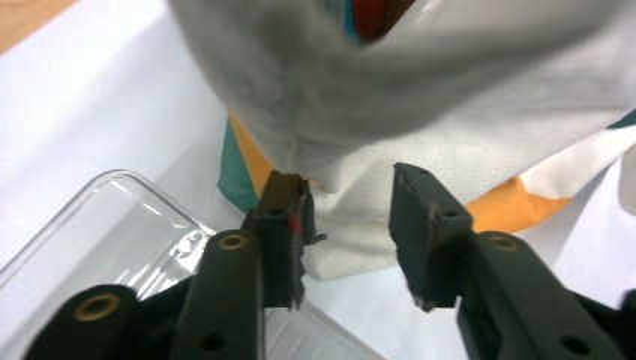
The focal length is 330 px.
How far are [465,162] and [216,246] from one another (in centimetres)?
9.6

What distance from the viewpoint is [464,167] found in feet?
0.402

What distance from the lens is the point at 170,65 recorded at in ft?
0.713

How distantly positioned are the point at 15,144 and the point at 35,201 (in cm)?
4.2

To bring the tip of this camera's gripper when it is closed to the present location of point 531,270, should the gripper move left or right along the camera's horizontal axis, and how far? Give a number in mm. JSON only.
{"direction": "right", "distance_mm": 31}

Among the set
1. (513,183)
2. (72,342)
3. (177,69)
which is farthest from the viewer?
(177,69)

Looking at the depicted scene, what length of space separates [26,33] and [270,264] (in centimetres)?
30.6

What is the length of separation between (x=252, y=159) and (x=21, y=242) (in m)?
0.142

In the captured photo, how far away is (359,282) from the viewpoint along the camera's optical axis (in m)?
0.168

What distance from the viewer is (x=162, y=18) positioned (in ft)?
0.758

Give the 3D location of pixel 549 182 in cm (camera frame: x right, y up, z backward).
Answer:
(12.7, -0.1, -17.8)

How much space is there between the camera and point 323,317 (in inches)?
6.39

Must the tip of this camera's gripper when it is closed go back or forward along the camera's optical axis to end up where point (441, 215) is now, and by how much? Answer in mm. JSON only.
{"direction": "back", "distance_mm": 38}

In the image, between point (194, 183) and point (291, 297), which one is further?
point (194, 183)

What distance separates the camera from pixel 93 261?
0.173 metres

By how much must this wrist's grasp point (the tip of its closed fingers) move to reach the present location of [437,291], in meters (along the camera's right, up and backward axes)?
(0.019, -0.025, 0.033)

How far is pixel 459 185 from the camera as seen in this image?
12.2 cm

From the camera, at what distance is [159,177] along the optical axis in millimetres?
190

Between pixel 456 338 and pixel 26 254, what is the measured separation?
0.229 meters

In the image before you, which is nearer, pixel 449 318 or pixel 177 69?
pixel 449 318

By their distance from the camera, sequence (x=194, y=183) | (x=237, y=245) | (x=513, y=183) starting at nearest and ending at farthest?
(x=237, y=245) → (x=513, y=183) → (x=194, y=183)

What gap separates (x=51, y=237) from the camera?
177mm

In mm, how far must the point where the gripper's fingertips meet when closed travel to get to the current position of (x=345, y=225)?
45

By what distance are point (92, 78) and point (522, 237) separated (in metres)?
0.281

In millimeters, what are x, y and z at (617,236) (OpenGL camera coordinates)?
(164, -31, -177)

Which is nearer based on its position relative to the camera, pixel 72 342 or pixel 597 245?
pixel 72 342

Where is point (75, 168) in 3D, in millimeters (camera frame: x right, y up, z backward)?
(-144, 7, -191)
